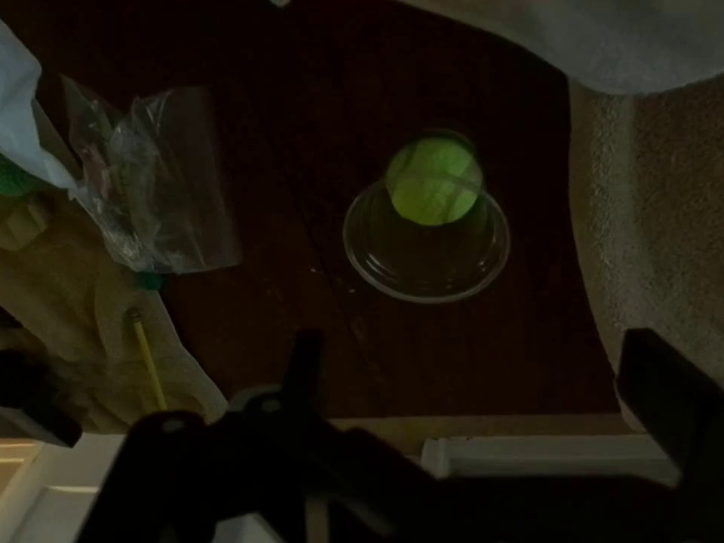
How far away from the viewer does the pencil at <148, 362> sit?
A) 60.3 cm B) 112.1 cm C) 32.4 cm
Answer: A
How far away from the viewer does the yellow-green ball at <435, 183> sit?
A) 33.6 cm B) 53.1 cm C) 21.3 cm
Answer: A
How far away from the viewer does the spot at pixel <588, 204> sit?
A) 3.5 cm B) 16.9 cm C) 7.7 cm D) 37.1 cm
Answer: D
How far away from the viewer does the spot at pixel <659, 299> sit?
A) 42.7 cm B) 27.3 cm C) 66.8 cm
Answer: A
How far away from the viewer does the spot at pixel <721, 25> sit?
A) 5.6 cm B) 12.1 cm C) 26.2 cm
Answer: C
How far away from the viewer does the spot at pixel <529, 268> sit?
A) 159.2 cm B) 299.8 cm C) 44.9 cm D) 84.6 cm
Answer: C
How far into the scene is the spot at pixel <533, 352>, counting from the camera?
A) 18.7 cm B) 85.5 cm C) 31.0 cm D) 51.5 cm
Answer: D
